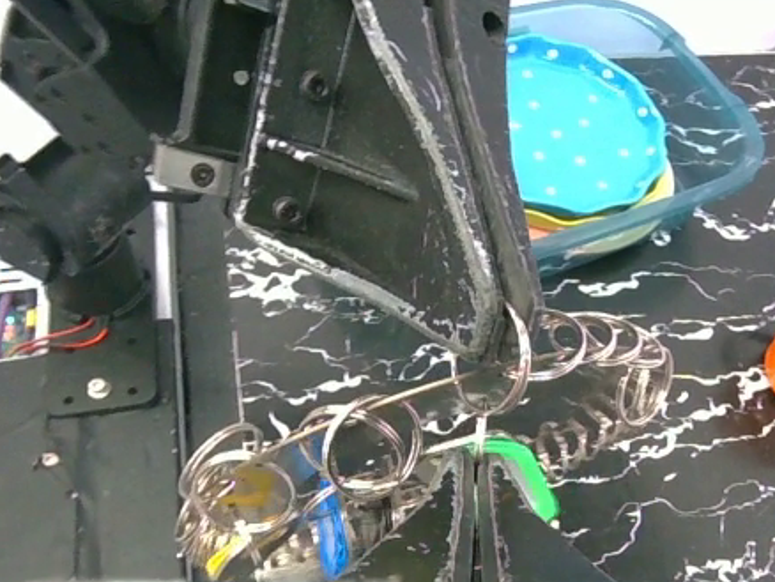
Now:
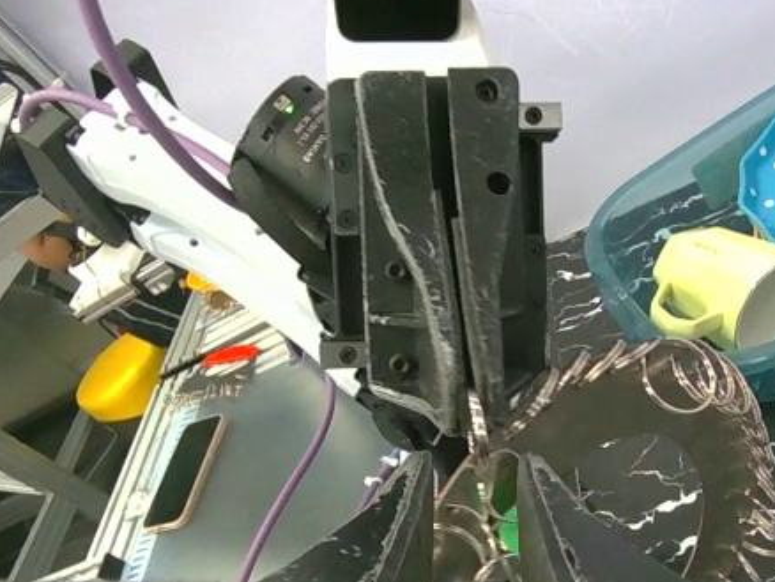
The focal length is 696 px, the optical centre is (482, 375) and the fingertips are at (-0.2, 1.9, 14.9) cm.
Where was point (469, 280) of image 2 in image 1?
[489, 159]
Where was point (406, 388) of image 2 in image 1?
[310, 249]
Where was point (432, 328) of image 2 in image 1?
[456, 215]
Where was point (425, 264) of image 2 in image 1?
[434, 118]
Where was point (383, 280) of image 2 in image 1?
[292, 92]
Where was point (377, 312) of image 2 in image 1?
[278, 135]
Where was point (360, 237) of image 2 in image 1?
[274, 19]
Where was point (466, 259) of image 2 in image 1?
[478, 126]
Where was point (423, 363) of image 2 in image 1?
[333, 221]
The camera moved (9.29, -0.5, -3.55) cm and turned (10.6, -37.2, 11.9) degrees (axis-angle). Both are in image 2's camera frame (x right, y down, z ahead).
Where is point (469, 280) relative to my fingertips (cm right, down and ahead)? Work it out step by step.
In image 1: (489, 159)
Lens distortion: small
With the camera's turn undone = (489, 159) rotated by (-10.6, 37.2, -11.9) degrees = (959, 214)
Parallax in x = 959 - 469 = 490 px
Pixels from centre = 959 - 482 = 477 px
Depth = (focal length * move right - pixels from centre * move ahead) / parallax = (696 * 9.29 - 477 * (-3.55)) / 490 = (6465.84 - (-1693.35)) / 490 = 8159.19 / 490 = 16.7 cm
Right of the camera = (x - centre x) * depth / focal length = (469 - 482) * 16.7 / 696 = -0.3 cm
Down from the camera = (y - centre y) * depth / focal length = (280 - 375) * 16.7 / 696 = -2.3 cm
Offset = (right, down, depth) - fingertips = (-0.3, -2.3, 16.7) - (-0.2, 1.9, 14.9) = (-0.1, -4.2, 1.8) cm
Would the fingertips close on that exact spot? no
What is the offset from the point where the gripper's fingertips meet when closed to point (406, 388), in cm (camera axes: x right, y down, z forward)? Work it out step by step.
In image 1: (310, 249)
Lens distortion: small
With the camera's turn undone = (310, 249) rotated by (-10.6, 37.2, -11.9) degrees = (769, 370)
Parallax in x = 769 - 406 = 363 px
Pixels from centre = 769 - 482 = 287 px
Depth = (focal length * move right - pixels from centre * move ahead) / parallax = (696 * 9.29 - 287 * (-3.55)) / 363 = (6465.84 - (-1018.85)) / 363 = 7484.69 / 363 = 20.6 cm
Right of the camera = (x - centre x) * depth / focal length = (406 - 482) * 20.6 / 696 = -2.2 cm
Down from the camera = (y - centre y) * depth / focal length = (388 - 375) * 20.6 / 696 = 0.4 cm
Offset = (right, down, depth) - fingertips = (-2.2, 0.4, 20.6) - (-0.2, 1.9, 14.9) = (-2.0, -1.5, 5.7) cm
Would the fingertips close on that exact spot? no
